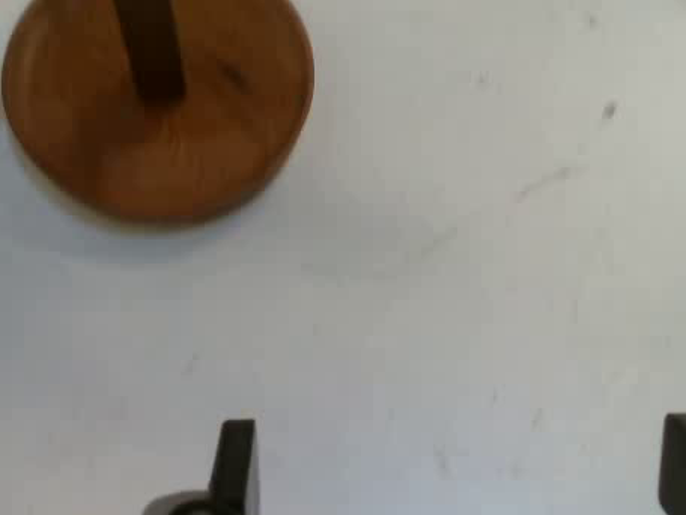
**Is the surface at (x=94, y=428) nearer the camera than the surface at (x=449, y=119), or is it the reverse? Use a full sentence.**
Of the surface at (x=449, y=119) and the surface at (x=94, y=428), the one nearer the lens is the surface at (x=94, y=428).

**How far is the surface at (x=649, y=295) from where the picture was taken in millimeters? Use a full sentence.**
Looking through the camera, the surface at (x=649, y=295) is about 421 mm away.

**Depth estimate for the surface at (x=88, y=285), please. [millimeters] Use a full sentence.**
From the look of it, the surface at (x=88, y=285) is 416 mm from the camera.

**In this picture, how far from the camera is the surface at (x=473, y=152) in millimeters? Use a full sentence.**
From where the picture was taken, the surface at (x=473, y=152) is about 446 mm away.

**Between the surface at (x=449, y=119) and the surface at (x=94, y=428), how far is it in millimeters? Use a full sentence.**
Going straight from the surface at (x=94, y=428) to the surface at (x=449, y=119) covers 223 mm.

